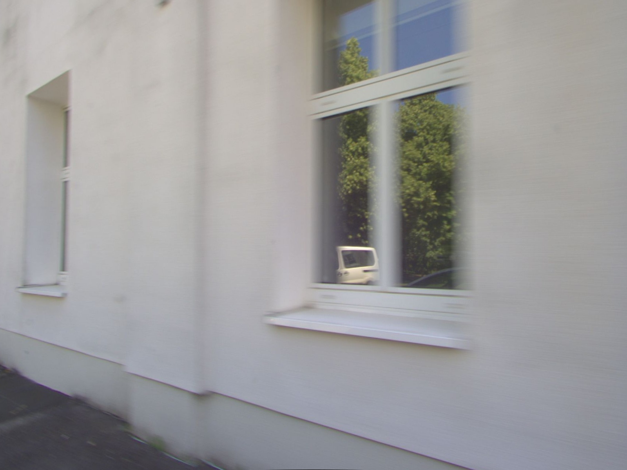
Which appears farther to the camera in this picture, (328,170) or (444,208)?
(444,208)

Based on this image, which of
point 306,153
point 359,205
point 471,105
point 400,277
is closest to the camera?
point 471,105

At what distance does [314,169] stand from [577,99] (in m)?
1.60

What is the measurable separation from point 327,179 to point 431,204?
4.07 m

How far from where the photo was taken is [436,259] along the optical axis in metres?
6.52

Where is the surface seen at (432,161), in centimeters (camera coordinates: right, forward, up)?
(217, 702, 128)

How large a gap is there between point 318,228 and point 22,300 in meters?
4.03

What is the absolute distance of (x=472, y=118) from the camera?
202cm

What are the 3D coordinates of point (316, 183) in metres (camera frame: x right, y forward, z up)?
(0.03, 2.73, 0.35)

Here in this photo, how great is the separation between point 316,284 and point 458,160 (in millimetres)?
5109

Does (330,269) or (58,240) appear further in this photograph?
(58,240)

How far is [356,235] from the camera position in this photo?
280 inches

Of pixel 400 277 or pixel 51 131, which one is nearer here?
pixel 400 277

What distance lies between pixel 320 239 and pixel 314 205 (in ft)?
0.78

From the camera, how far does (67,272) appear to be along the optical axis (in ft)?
15.8

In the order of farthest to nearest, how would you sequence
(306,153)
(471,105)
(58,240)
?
1. (58,240)
2. (306,153)
3. (471,105)

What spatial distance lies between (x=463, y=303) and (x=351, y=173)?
324 centimetres

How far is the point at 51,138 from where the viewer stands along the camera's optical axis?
494cm

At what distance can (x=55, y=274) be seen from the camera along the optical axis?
489cm

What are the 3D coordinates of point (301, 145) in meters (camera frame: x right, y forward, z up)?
(-0.08, 2.66, 0.59)

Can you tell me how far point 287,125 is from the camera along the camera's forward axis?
2521 millimetres

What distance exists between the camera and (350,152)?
6.46 meters

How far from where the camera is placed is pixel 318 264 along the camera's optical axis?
8.77ft
